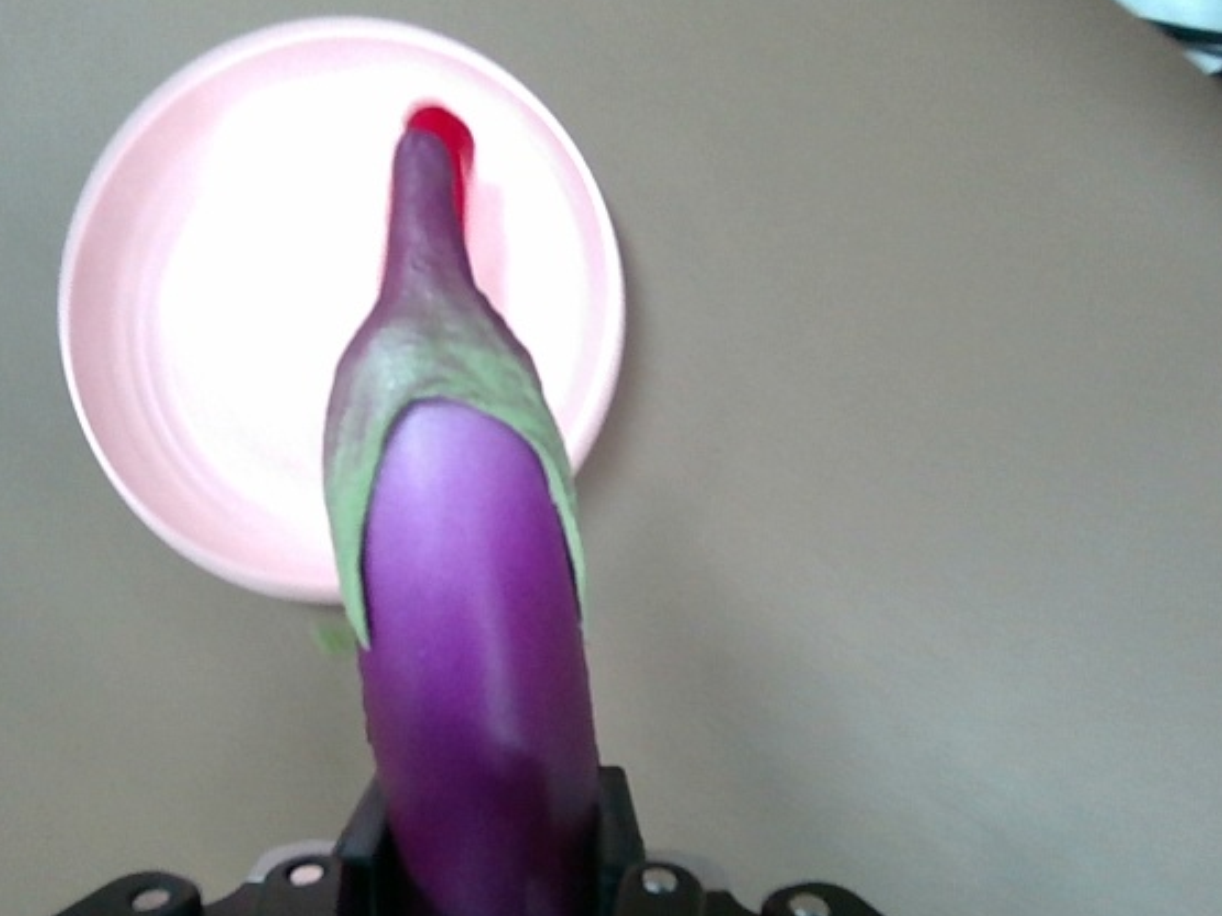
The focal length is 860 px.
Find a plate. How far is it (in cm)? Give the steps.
Pixel: (227, 232)
Edge pixels: (84, 430), (579, 156)
Apparent span = √((579 − 84)² + (430 − 156)²) = 566 px
True span ≈ 19.4 cm
Distance = focal length × true span / apparent span = 860 × 19.4 / 566 = 29.5 cm
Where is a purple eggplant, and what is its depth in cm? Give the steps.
Pixel: (448, 478)
Edge pixels: (343, 594), (579, 565)
Apparent span = √((579 − 343)² + (594 − 565)²) = 238 px
True span ≈ 3.6 cm
Distance = focal length × true span / apparent span = 860 × 3.6 / 238 = 13.0 cm
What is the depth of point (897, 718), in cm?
30.2
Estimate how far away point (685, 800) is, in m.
0.307
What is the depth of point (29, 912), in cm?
32.8
